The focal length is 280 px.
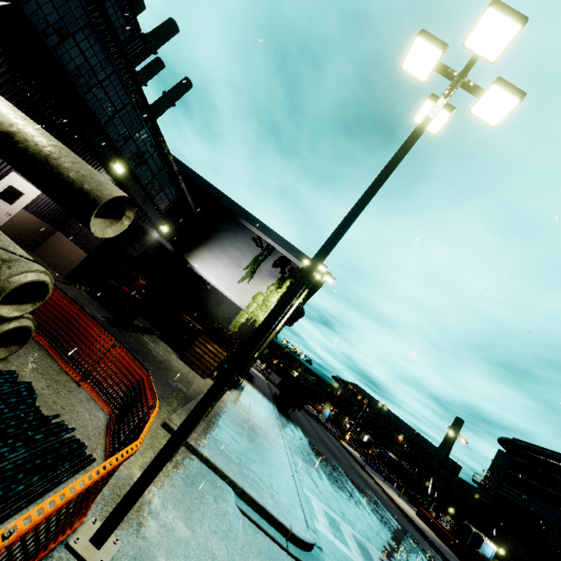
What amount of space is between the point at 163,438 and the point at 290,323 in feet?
97.8

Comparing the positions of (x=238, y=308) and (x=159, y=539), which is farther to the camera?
(x=238, y=308)

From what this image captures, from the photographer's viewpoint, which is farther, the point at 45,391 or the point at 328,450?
the point at 328,450

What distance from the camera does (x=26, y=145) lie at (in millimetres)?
5602

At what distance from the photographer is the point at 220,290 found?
79.7ft

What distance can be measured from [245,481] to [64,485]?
514cm

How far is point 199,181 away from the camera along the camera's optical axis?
72.1 ft

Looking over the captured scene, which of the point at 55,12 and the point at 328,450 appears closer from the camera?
the point at 55,12

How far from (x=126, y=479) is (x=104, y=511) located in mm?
874

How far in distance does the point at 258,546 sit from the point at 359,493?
697 inches

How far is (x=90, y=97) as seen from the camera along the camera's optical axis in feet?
30.7

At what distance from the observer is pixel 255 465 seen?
30.7 feet

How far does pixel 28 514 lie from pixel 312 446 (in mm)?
25152

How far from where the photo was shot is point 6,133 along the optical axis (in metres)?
5.64

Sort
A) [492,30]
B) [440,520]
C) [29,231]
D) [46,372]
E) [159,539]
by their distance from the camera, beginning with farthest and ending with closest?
1. [440,520]
2. [29,231]
3. [46,372]
4. [492,30]
5. [159,539]

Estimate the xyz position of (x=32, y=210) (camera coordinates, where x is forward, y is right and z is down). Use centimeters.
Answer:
(1216, -1073, -302)

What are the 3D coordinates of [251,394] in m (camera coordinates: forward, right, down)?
(22.81, -2.39, 9.23)

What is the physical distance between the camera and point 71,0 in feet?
24.4

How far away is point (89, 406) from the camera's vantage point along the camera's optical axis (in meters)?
6.00

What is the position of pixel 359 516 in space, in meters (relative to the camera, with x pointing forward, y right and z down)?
(14.37, 4.06, 12.10)

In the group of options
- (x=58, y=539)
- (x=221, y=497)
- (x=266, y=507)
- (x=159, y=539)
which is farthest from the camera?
(x=266, y=507)

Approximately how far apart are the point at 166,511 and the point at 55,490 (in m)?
1.93

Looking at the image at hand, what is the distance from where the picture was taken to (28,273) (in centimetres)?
461
